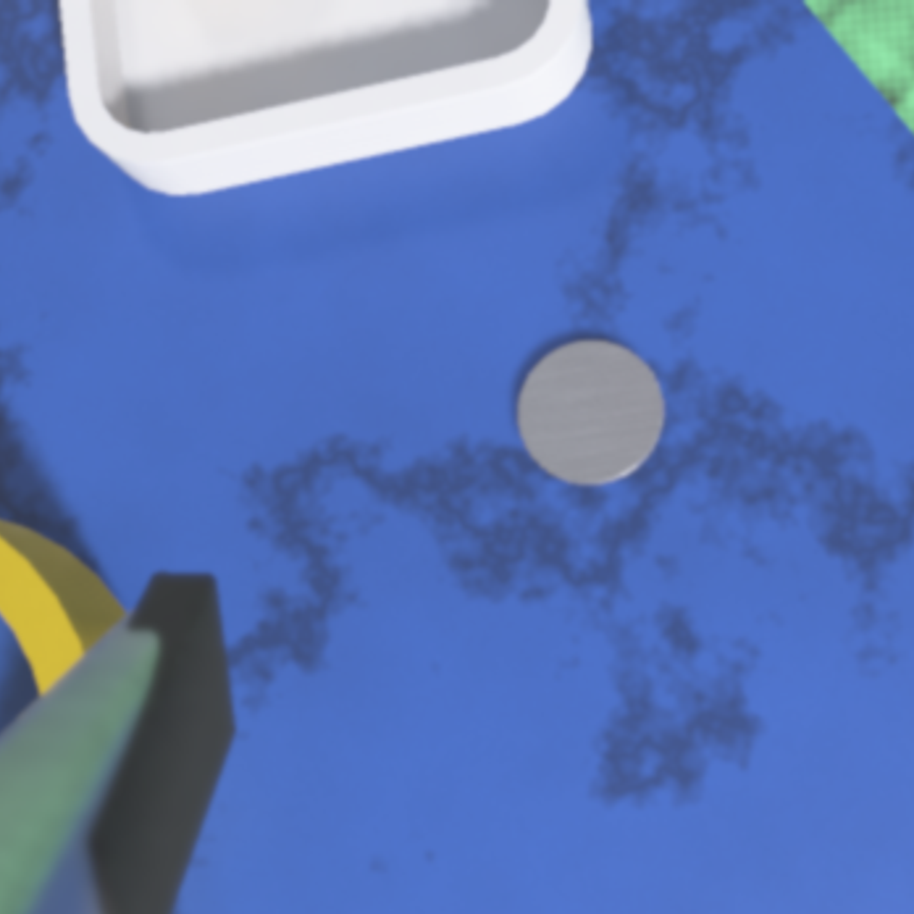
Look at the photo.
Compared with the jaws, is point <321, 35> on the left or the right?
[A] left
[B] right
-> [A]
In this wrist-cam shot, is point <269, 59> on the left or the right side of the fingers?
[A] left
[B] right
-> [A]
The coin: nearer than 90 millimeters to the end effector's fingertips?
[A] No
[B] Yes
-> [A]
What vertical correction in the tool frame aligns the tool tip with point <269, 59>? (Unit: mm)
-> Up 11 millimeters.
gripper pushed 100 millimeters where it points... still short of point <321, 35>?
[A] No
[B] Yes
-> [B]
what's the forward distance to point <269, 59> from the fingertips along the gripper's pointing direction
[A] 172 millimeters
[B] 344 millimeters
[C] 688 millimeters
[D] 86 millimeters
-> [A]
